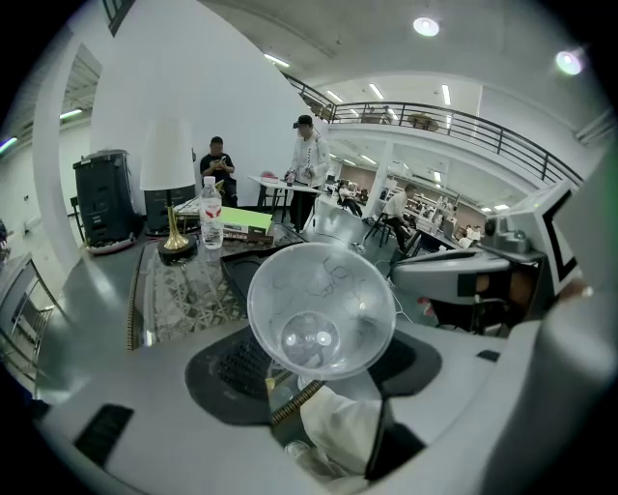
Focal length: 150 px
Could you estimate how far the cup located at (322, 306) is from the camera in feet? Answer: 0.4
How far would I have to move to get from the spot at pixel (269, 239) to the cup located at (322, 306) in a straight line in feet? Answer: 1.5
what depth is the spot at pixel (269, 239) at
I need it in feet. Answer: 1.8
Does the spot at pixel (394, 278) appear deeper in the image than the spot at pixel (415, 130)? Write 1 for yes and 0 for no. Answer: 0
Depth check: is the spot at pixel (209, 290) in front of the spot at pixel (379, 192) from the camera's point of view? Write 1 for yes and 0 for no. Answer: 1
